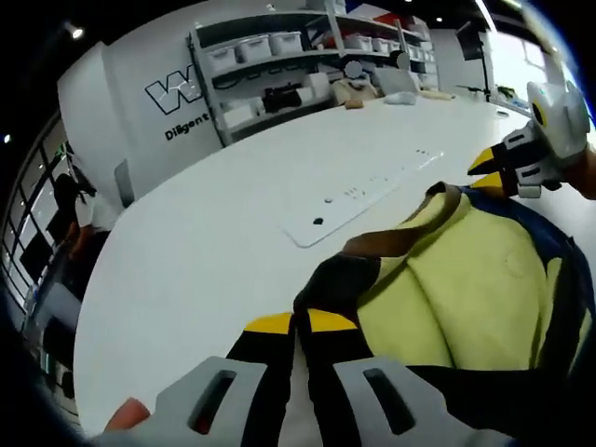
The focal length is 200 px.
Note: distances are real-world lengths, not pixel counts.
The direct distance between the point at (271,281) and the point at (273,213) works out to 9.7 cm.
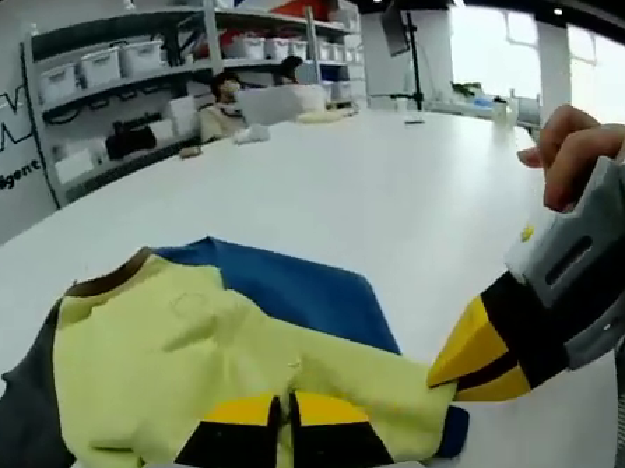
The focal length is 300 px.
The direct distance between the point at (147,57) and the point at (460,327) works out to 235.4 cm.
